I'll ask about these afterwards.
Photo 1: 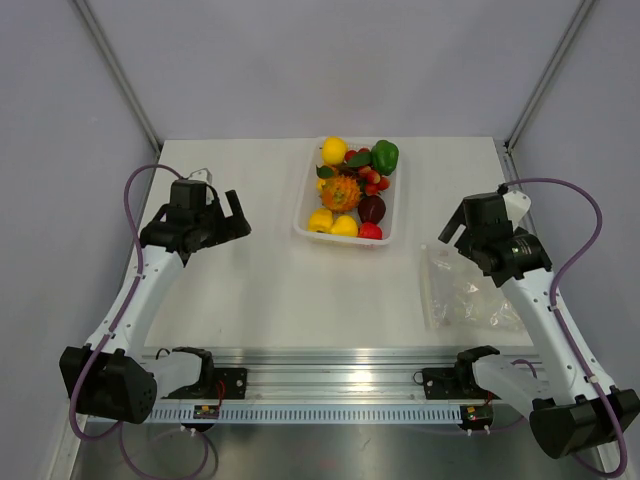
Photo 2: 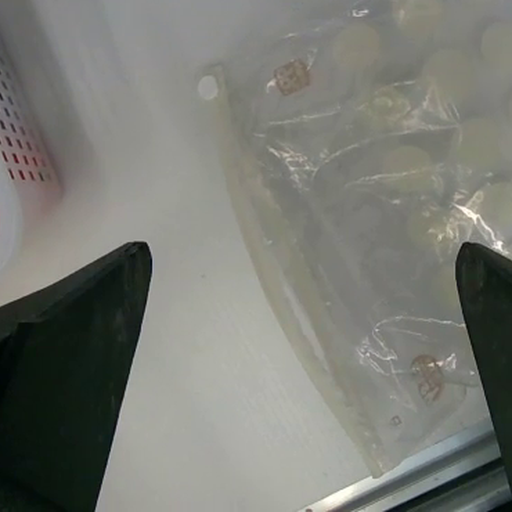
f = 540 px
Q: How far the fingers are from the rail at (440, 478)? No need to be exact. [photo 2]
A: 11 inches
